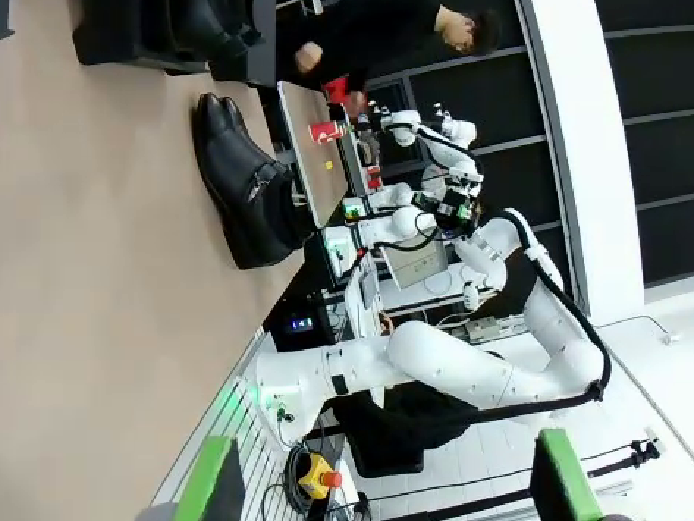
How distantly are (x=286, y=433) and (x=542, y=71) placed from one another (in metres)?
4.161

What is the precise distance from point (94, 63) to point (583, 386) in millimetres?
961

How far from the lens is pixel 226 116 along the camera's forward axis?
0.773 m

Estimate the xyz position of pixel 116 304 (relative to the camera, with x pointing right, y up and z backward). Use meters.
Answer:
(-0.213, -0.038, -0.460)

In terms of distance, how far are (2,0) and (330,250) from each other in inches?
75.79

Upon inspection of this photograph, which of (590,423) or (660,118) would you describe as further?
(660,118)

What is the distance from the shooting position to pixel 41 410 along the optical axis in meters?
0.325

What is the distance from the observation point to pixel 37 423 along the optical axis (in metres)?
0.316

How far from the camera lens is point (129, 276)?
49.4 cm

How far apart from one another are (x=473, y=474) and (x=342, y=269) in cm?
195.2

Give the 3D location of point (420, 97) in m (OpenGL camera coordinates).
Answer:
(0.639, 1.471, -4.611)

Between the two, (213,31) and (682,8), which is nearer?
(213,31)

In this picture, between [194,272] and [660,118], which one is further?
[660,118]

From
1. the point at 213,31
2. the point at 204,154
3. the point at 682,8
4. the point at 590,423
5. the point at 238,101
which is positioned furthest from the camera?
the point at 682,8

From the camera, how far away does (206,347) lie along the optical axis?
618 millimetres

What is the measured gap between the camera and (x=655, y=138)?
411.9cm

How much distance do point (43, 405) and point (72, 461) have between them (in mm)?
48

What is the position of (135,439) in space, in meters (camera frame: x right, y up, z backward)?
(-0.189, -0.153, -0.425)

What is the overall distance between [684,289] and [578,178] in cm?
159.4

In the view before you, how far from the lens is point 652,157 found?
418.2 centimetres

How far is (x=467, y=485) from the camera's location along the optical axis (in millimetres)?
3041

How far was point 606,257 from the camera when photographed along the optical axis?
450.1cm

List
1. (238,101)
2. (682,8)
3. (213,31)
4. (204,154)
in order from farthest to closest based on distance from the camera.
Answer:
(682,8) > (238,101) > (204,154) > (213,31)
